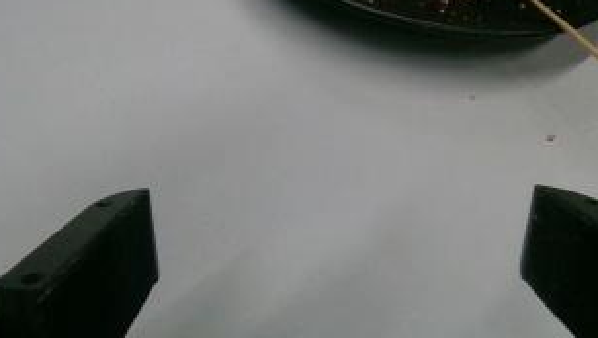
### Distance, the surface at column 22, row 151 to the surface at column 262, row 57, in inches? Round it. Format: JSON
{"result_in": 4}

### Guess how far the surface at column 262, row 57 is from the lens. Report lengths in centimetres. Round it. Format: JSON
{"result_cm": 19}

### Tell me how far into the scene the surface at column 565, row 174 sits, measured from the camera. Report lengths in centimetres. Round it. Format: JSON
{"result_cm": 16}

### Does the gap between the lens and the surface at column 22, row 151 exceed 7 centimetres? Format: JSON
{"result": true}

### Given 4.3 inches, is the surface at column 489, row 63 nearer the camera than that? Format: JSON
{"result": false}

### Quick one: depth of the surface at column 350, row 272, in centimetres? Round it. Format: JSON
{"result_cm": 13}

